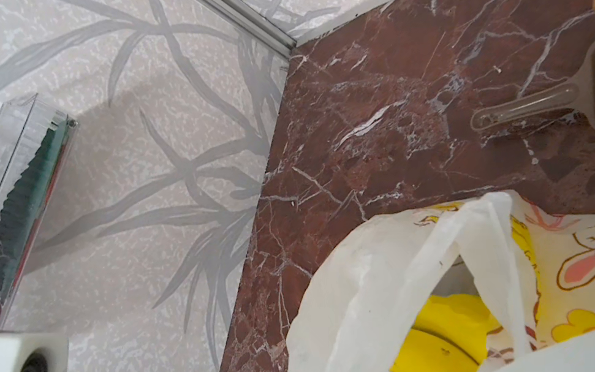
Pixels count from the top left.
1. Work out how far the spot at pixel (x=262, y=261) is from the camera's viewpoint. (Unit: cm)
About 66.1 centimeters from the camera.
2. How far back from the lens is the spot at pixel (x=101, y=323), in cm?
Estimated at 61.1 centimeters.
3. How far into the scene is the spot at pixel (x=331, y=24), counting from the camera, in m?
About 0.722 meters from the camera.
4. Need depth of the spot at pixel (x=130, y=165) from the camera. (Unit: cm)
I'd estimate 65.0 centimeters.
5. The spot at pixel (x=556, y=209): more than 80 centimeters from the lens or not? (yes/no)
no
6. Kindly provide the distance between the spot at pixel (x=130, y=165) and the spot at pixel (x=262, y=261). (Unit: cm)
About 25.6 centimeters apart.
